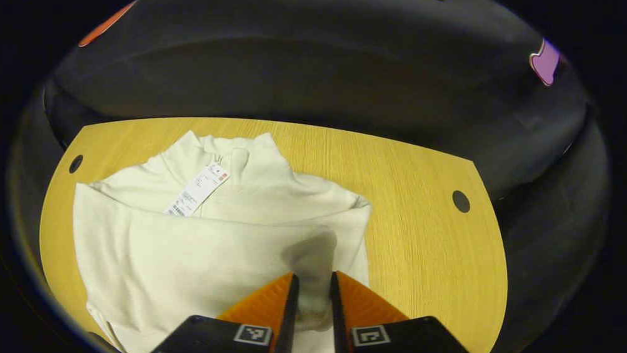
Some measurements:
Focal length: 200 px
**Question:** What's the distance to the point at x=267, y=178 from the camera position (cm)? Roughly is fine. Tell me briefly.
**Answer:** The point at x=267, y=178 appears at a camera distance of 25 cm.

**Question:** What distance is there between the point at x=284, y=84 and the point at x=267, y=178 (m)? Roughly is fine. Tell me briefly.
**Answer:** Straight-line distance, the point at x=284, y=84 to the point at x=267, y=178: 0.18 m.

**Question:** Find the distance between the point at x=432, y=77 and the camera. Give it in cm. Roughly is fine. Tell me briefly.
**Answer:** The camera is separated from the point at x=432, y=77 by 26 cm.

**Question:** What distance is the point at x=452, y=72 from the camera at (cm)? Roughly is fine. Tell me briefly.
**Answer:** From where the picture was taken, the point at x=452, y=72 is about 24 cm away.

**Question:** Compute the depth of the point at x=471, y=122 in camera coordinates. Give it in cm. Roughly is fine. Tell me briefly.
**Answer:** Along the camera's viewing axis, the point at x=471, y=122 is 34 cm out.

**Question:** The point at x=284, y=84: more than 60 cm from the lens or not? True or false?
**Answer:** false

